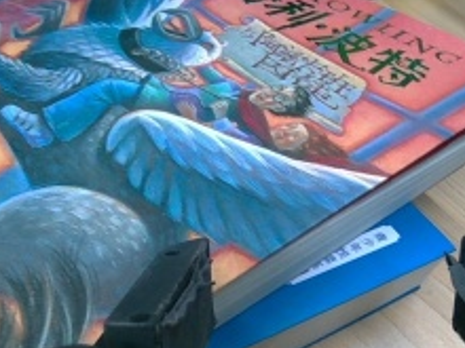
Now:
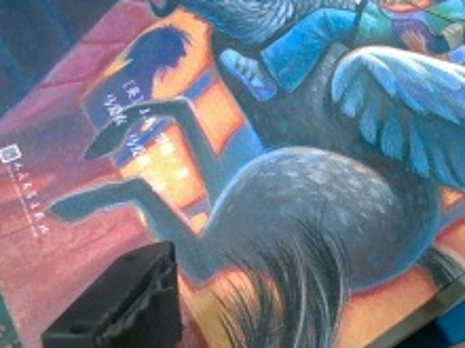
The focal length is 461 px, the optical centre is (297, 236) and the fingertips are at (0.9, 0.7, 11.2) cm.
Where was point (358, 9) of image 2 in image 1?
[142, 81]
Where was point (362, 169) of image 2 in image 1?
[124, 210]
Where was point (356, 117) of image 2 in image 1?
[126, 164]
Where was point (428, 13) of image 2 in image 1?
[202, 90]
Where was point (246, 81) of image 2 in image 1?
[23, 130]
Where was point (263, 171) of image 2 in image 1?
[25, 206]
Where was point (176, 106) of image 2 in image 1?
out of view
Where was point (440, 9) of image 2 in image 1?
[212, 88]
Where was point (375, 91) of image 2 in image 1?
[146, 145]
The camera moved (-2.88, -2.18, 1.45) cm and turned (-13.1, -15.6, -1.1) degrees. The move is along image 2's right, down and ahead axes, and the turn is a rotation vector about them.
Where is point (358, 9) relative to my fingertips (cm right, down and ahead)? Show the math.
Match in image 1: (142, 81)
Lens distortion: small
Without the rotation = (142, 81) rotated by (13.1, 15.6, 1.1) degrees = (268, -38)
Parallax in x = 268 - 358 = -90 px
Pixels from centre = 268 - 297 = -29 px
Depth = (focal length × move right - pixels from centre × move ahead) / parallax = (461 × (-2.88) - (-29) × 1.45) / (-90) = (-1327.68 - (-42.05)) / (-90) = -1285.63 / (-90) = 14.3 cm
Right of the camera = (x - centre x) × depth / focal length = (358 - 297) × 14.3 / 461 = 1.9 cm
Down from the camera = (y - centre y) × depth / focal length = (9 - 236) × 14.3 / 461 = -7.0 cm
From the fingertips = (right, down, depth) - fingertips = (1.9, -7.0, 14.3) - (0.9, 0.7, 11.2) = (1.0, -7.7, 3.1) cm
Is that point where the fingertips would close? no
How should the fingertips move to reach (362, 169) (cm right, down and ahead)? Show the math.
Match in image 1: (124, 210)
Lens distortion: small
Without the rotation = (124, 210) rotated by (13.1, 15.6, 1.1) degrees = (255, 103)
Parallax in x = 255 - 362 = -107 px
Pixels from centre = 255 - 297 = -42 px
Depth = (focal length × move right - pixels from centre × move ahead) / parallax = (461 × (-2.88) - (-42) × 1.45) / (-107) = (-1327.68 - (-60.9)) / (-107) = -1266.78 / (-107) = 11.8 cm
Right of the camera = (x - centre x) × depth / focal length = (362 - 297) × 11.8 / 461 = 1.7 cm
Down from the camera = (y - centre y) × depth / focal length = (169 - 236) × 11.8 / 461 = -1.7 cm
From the fingertips = (right, down, depth) - fingertips = (1.7, -1.7, 11.8) - (0.9, 0.7, 11.2) = (0.8, -2.4, 0.6) cm
Is that point where the fingertips would close? no
